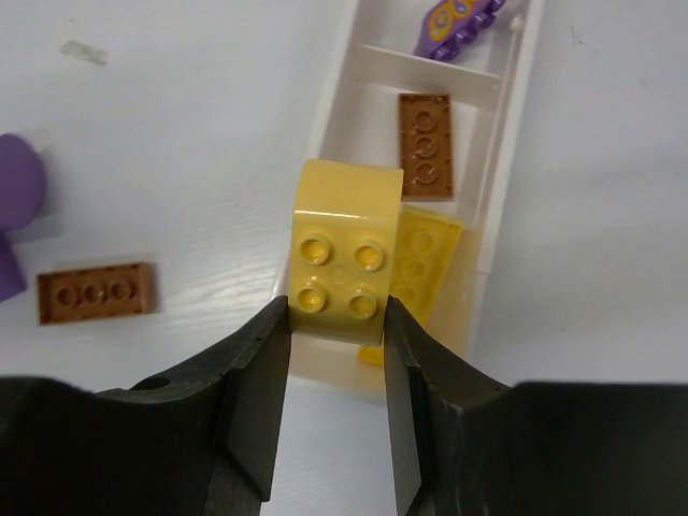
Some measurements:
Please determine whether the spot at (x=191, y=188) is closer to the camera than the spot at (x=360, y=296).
nope

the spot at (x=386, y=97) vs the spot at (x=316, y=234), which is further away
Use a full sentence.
Between the spot at (x=316, y=234) and the spot at (x=386, y=97), the one that lies farther from the camera is the spot at (x=386, y=97).

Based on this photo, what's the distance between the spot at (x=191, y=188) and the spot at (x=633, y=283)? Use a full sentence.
The direct distance between the spot at (x=191, y=188) and the spot at (x=633, y=283) works out to 28.3 cm.

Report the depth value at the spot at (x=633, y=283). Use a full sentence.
As far as I can tell, the spot at (x=633, y=283) is 26.1 cm from the camera.

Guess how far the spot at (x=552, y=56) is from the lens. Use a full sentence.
Looking through the camera, the spot at (x=552, y=56) is about 27.4 cm away.

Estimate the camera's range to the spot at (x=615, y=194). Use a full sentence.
The distance from the camera to the spot at (x=615, y=194) is 26.6 cm.

